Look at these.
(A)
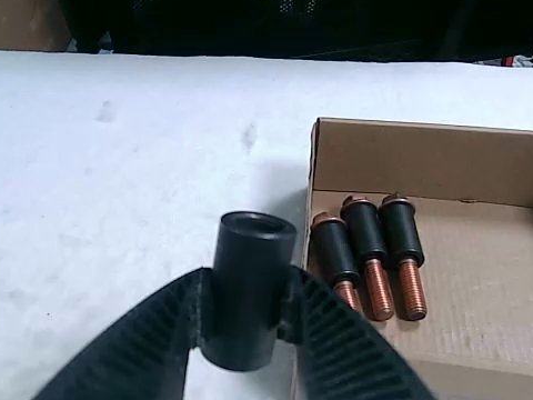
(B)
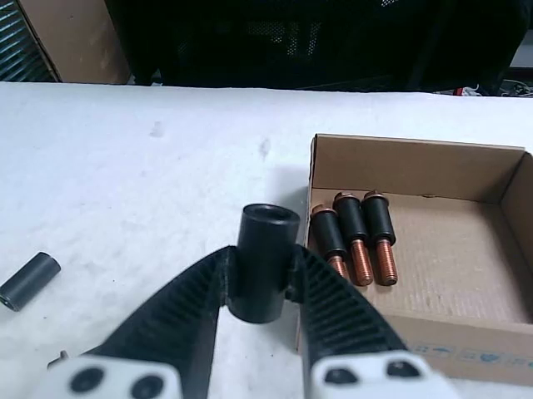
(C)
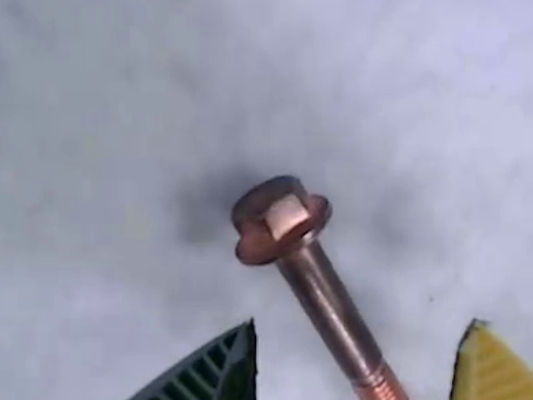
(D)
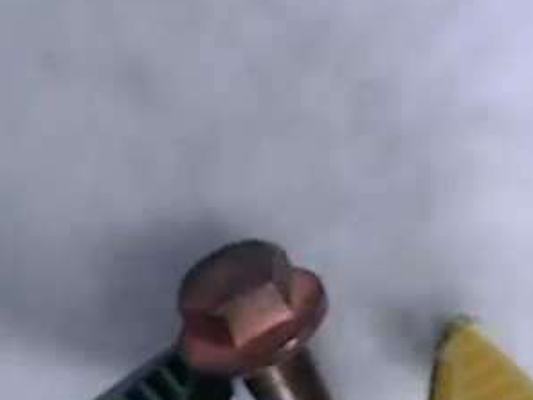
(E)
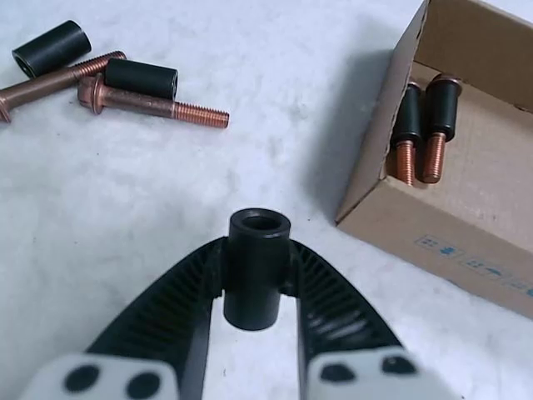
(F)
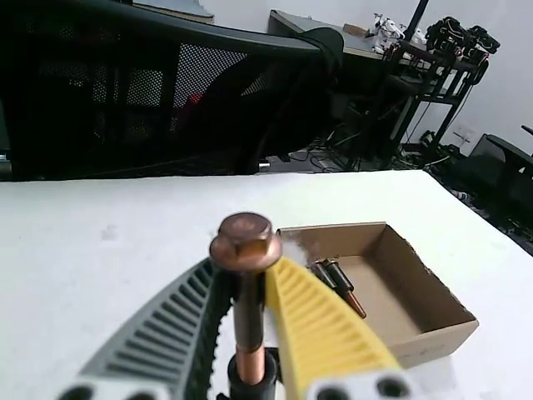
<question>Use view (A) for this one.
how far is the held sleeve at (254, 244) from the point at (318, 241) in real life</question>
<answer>~13.5 cm</answer>
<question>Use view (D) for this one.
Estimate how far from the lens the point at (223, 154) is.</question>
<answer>~11.1 cm</answer>
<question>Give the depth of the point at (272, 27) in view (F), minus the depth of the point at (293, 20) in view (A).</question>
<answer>136.9 cm</answer>
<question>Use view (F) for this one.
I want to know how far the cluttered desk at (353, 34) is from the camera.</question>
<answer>~208.4 cm</answer>
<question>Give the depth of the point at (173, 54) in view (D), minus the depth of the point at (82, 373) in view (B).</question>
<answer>3.4 cm</answer>
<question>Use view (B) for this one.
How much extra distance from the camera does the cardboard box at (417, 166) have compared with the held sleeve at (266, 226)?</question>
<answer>~15.4 cm</answer>
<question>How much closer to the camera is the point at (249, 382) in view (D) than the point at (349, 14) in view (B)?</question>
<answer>42.3 cm</answer>
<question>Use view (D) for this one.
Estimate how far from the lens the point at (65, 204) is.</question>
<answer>~10.9 cm</answer>
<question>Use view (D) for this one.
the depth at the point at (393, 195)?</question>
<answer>~11.7 cm</answer>
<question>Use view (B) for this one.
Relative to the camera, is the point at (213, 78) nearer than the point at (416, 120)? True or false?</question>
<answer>False</answer>
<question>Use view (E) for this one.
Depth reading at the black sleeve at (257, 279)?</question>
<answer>~11.9 cm</answer>
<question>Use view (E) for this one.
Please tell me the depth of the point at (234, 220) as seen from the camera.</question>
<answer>~12.1 cm</answer>
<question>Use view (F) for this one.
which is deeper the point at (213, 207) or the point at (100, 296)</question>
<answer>The point at (213, 207)</answer>
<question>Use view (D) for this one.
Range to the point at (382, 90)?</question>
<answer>~11.2 cm</answer>
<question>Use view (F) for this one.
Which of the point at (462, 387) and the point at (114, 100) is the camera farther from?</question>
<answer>The point at (114, 100)</answer>
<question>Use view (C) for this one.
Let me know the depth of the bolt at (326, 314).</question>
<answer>~12.7 cm</answer>
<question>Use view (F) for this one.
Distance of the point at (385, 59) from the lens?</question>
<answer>~190.4 cm</answer>
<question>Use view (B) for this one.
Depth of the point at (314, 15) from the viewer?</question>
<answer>~53.5 cm</answer>
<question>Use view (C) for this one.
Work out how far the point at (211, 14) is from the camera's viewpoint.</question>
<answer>~12.3 cm</answer>
